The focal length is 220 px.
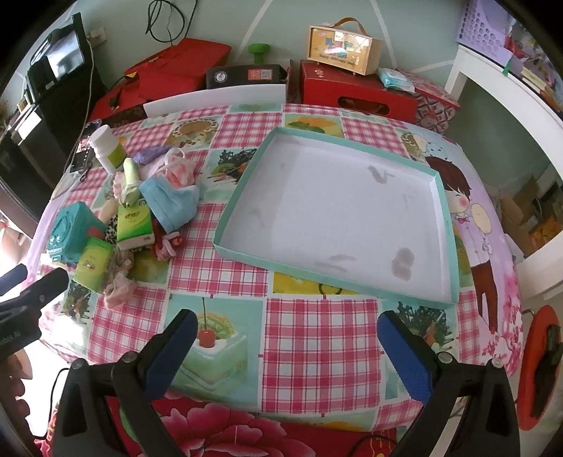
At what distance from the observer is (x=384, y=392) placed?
17.4cm

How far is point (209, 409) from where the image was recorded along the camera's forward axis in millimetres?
150

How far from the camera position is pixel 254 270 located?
0.239m

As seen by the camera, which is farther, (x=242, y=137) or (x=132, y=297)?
(x=242, y=137)

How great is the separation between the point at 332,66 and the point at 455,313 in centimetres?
71.8

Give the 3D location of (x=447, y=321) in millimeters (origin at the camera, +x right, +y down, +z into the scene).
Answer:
(204, 93, 205)

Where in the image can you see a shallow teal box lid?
[225,246]

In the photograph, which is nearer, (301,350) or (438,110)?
(301,350)

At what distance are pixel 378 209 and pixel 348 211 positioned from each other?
0.149ft

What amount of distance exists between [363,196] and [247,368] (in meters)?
0.261

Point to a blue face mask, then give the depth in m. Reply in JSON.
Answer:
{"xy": [172, 202], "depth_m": 0.233}

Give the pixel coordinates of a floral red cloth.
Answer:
(229, 432)

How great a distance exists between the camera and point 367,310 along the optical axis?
0.218 meters

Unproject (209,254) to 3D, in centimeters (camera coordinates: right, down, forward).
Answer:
(-9.1, 0.8, 24.8)

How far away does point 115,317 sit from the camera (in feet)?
0.672

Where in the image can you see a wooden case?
(345, 46)

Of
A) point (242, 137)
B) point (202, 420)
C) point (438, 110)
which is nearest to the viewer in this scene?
point (202, 420)

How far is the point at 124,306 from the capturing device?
214 millimetres

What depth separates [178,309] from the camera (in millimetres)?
217

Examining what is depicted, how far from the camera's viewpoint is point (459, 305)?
0.695 feet

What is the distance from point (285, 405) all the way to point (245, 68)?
62.4 cm
